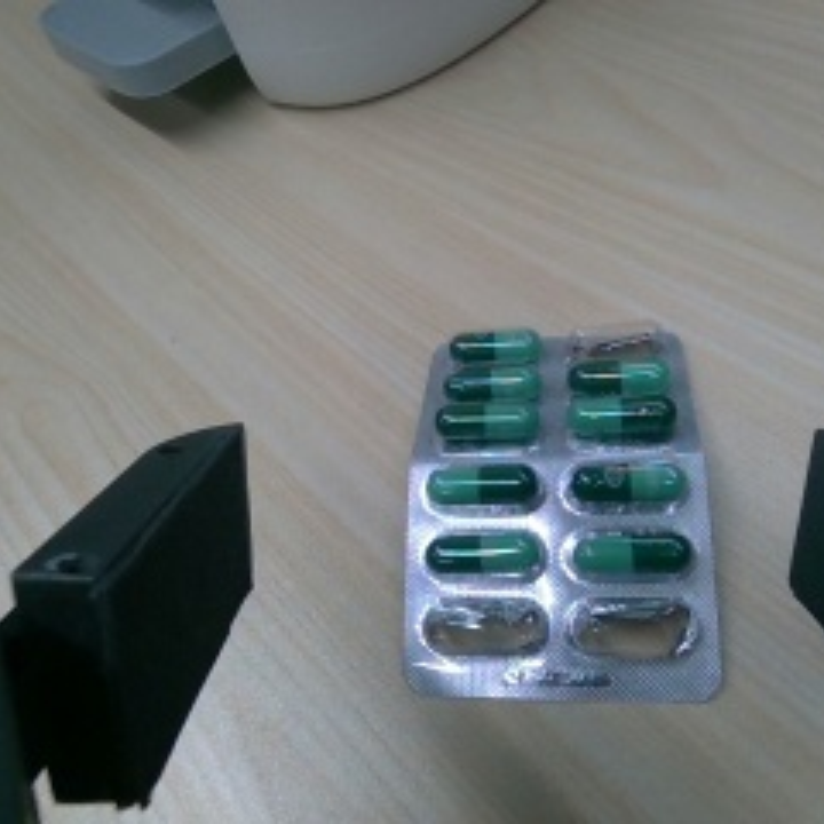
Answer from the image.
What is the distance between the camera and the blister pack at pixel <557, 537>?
14.0cm
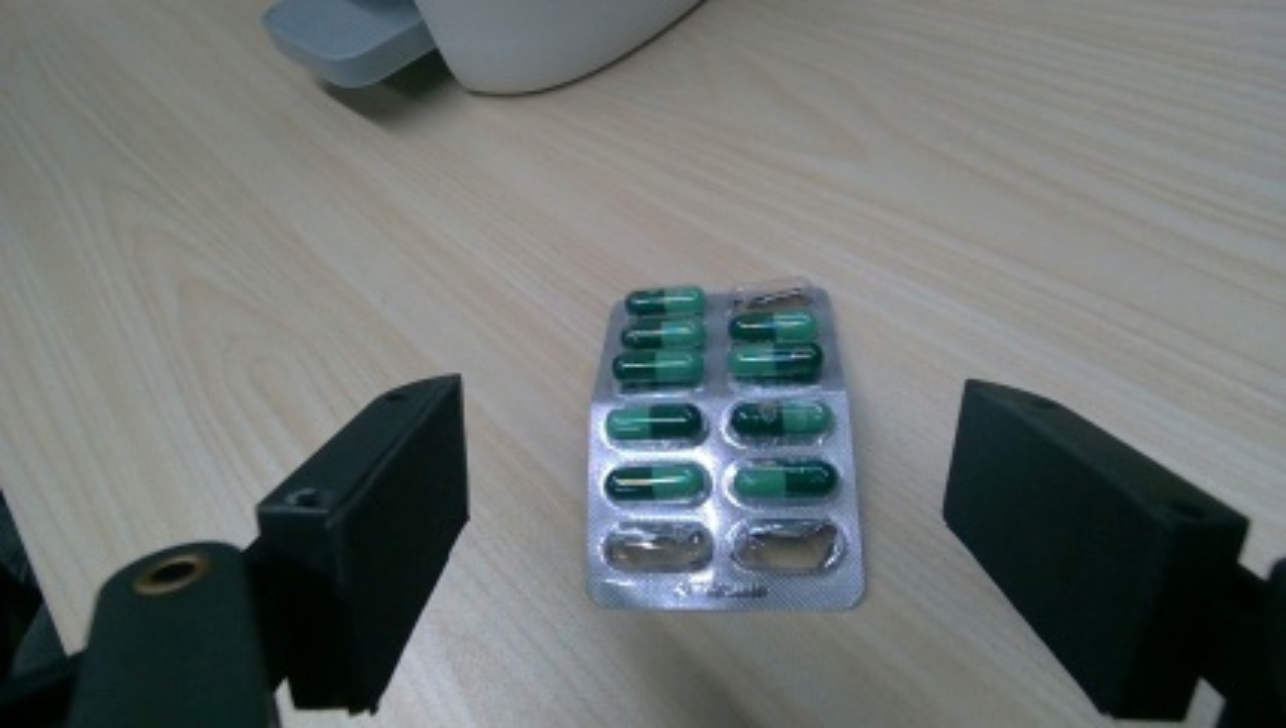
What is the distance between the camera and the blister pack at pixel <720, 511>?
13.8cm
